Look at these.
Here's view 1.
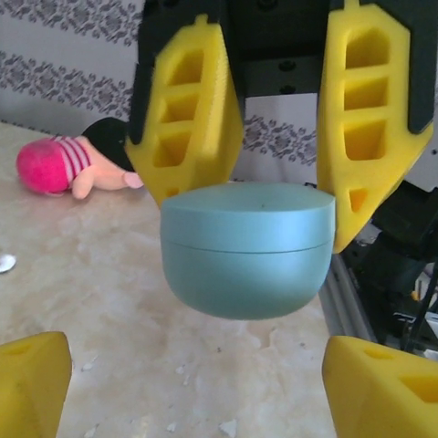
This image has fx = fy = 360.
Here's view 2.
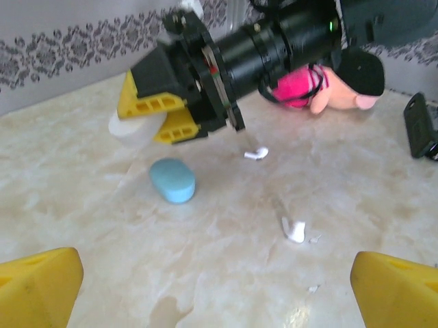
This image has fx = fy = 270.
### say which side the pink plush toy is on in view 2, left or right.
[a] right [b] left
a

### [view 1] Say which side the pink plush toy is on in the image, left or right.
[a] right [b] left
b

